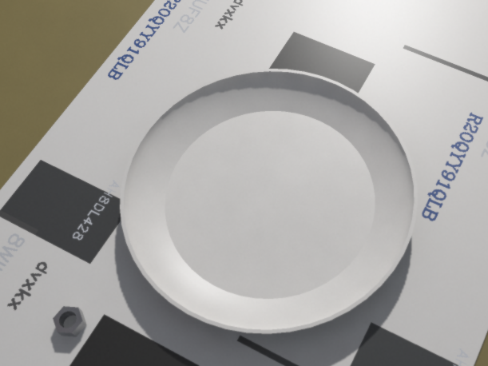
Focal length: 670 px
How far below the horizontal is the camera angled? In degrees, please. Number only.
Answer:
61
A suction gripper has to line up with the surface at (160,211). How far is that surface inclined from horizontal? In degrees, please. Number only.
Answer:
22
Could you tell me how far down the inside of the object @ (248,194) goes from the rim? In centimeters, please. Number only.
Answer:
1.5
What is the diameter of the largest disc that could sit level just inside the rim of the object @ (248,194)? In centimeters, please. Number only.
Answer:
18.6
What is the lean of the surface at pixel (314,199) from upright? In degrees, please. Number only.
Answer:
90
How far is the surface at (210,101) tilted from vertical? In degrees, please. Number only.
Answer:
59
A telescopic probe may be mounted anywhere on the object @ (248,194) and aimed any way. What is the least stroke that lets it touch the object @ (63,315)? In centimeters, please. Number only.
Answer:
4.4
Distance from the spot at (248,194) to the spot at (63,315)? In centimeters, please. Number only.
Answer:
13.7
